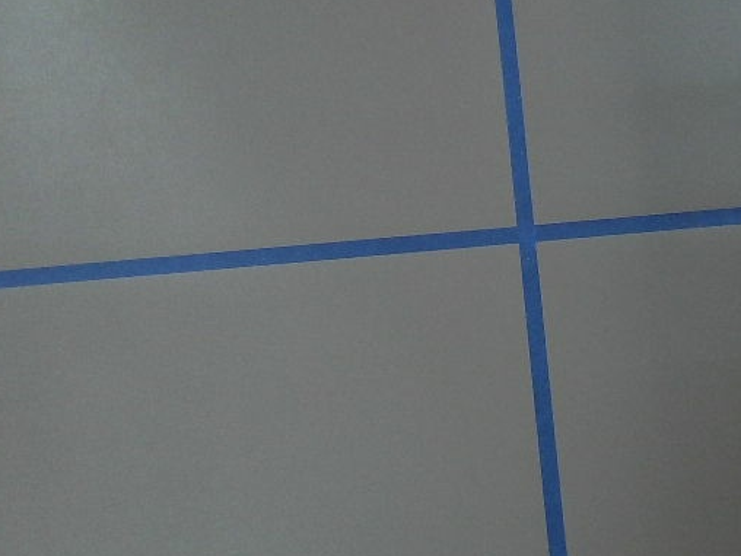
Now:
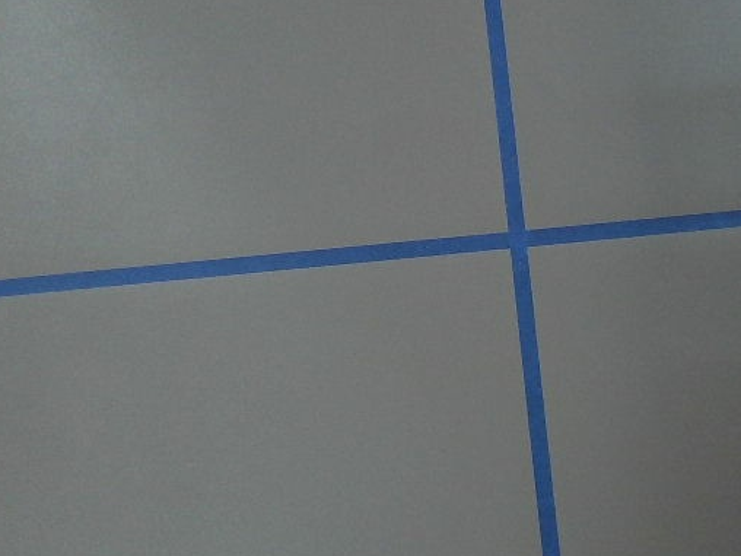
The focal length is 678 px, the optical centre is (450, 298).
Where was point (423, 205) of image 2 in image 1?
[431, 198]
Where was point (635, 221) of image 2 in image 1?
[644, 216]
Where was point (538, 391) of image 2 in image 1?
[546, 388]
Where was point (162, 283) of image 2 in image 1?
[167, 276]
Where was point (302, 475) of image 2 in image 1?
[307, 469]
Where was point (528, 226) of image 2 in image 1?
[537, 222]
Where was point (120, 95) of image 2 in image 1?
[125, 85]
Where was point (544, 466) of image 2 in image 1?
[551, 463]
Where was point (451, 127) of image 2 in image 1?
[460, 120]
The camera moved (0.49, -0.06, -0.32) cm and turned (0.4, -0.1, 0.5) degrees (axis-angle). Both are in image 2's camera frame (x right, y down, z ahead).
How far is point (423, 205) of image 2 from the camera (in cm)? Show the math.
In image 1: (431, 198)
Lens distortion: small
Without the rotation = (431, 198) rotated by (-0.4, 0.1, -0.5) degrees = (431, 203)
Disparity in x = 431 - 423 = 8 px, too small to triangulate
Depth by eye: about 40.1 cm
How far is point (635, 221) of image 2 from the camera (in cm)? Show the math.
In image 1: (644, 216)
Lens distortion: small
Without the rotation = (644, 216) rotated by (-0.4, 0.1, -0.5) degrees = (644, 219)
Disparity in x = 644 - 635 = 9 px, too small to triangulate
Depth by eye: about 40.1 cm
